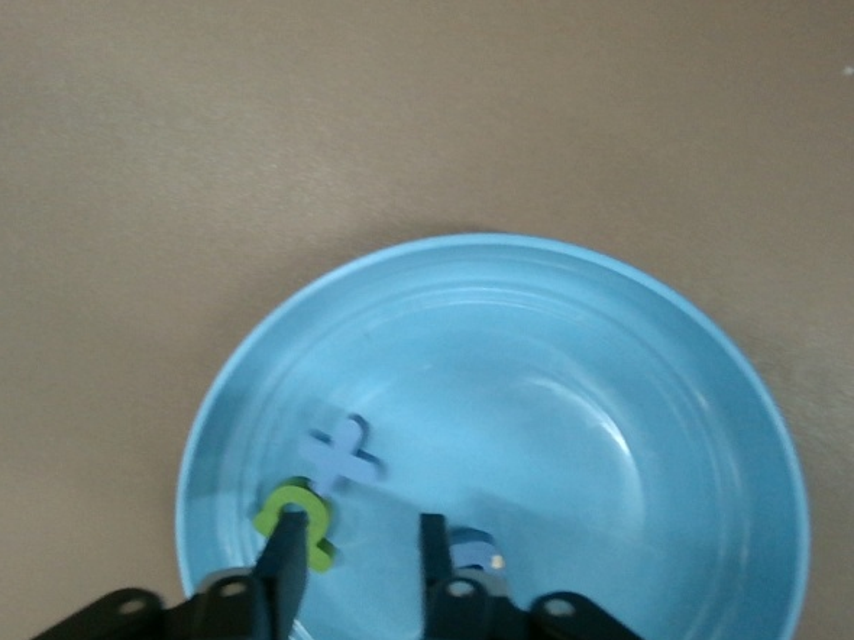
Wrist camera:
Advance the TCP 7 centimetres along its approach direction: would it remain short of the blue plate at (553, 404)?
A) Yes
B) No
B
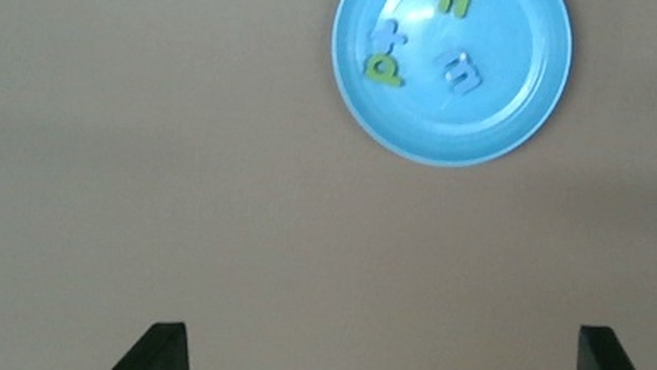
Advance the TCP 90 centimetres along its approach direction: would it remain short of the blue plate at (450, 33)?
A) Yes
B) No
B
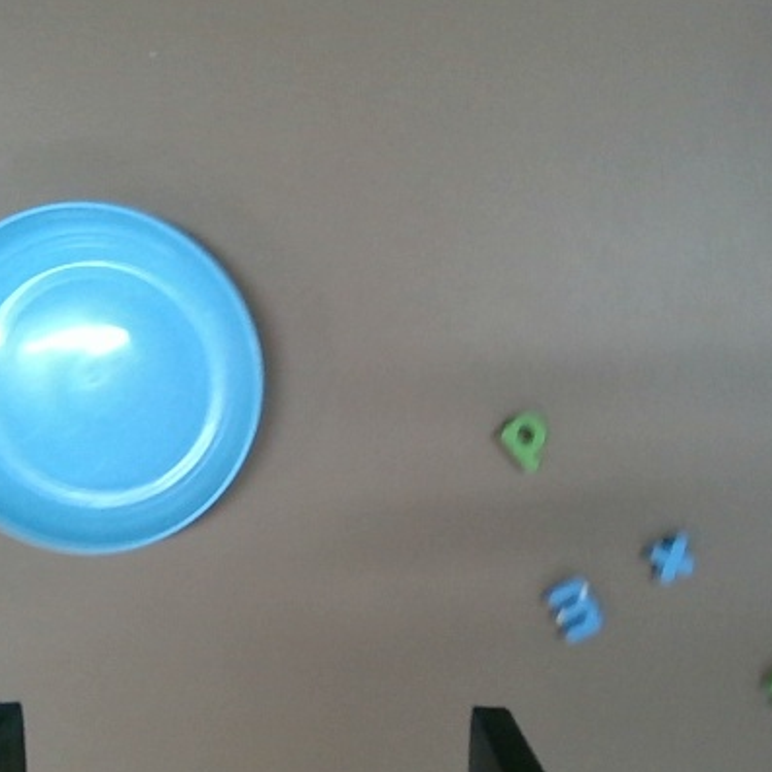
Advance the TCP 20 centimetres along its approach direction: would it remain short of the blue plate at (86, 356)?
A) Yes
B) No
A
